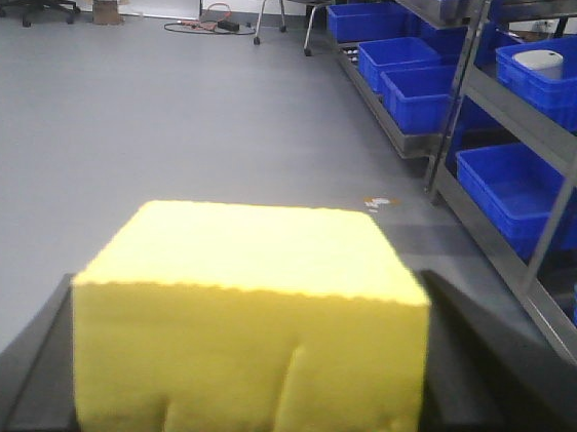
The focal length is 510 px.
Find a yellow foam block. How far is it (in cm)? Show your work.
Location: (226, 318)
Edges: (74, 316), (427, 316)
Apparent span = 427 - 74 = 353 px
Physical span ≈ 5.1 cm
Distance = focal length · physical span / apparent span = 510 · 5.1 / 353 = 7.4 cm
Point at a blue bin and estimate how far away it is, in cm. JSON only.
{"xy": [513, 186], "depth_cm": 185.3}
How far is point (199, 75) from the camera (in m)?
3.278
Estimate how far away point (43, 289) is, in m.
1.502
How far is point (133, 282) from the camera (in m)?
0.072
